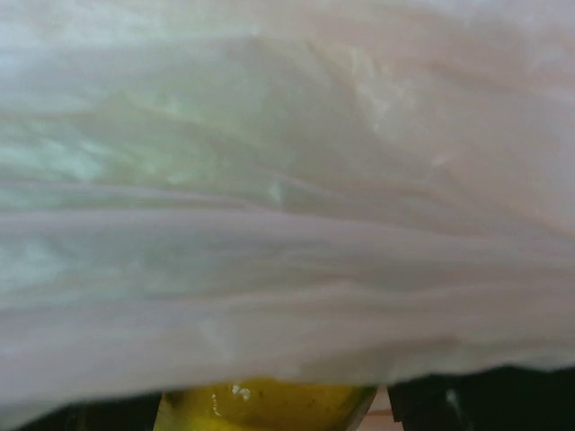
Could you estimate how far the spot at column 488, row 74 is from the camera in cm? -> 13.3 cm.
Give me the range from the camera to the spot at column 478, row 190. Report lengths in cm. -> 12.8 cm.
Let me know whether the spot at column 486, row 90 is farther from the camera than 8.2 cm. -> Yes.
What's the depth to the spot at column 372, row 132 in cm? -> 13.3 cm.
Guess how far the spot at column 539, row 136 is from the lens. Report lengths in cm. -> 12.8 cm.
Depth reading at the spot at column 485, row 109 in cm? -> 13.1 cm.
